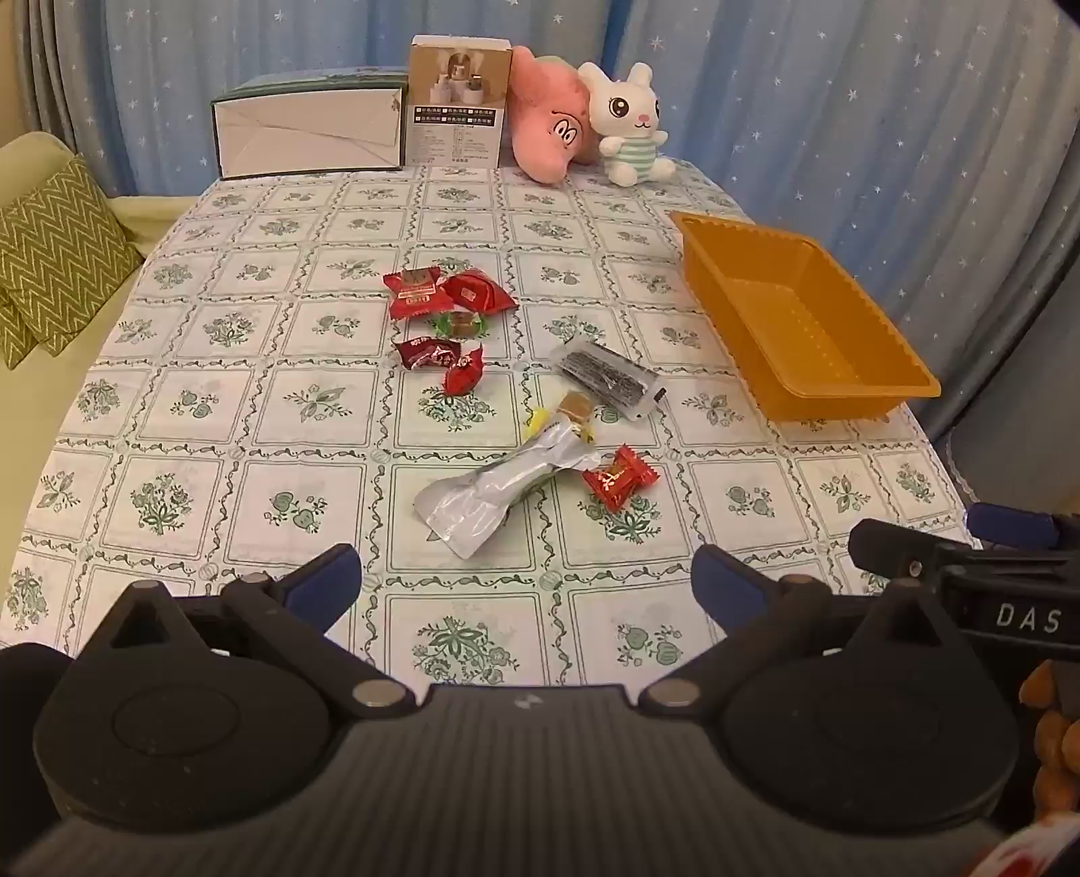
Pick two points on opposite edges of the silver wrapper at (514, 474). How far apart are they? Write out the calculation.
Actual size ≈ 10.5 cm
Opposite edges: (434, 531), (576, 432)
Size in the image = √((576 - 434)² + (531 - 432)²) = 173 px
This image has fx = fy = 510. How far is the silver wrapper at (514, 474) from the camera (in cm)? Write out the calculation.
Depth = focal length × actual size / size in the image = 510 × 10.5 / 173 = 31.0 cm
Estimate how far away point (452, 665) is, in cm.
23.7
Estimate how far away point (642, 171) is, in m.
0.642
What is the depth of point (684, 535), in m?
0.306
